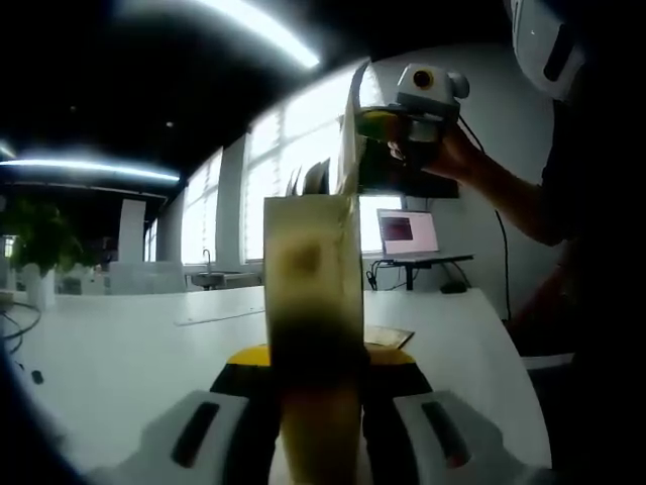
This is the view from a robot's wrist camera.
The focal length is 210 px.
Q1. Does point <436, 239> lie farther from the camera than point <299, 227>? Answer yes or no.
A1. yes

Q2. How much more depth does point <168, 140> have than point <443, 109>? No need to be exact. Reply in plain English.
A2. Looks like 2.45 metres.

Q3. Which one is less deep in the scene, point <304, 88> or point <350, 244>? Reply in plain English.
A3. Pretty sure it's point <350, 244>.

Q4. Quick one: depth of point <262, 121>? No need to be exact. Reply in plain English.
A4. Looks like 2.28 metres.

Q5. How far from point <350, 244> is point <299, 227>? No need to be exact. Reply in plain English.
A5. Looks like 0.02 metres.

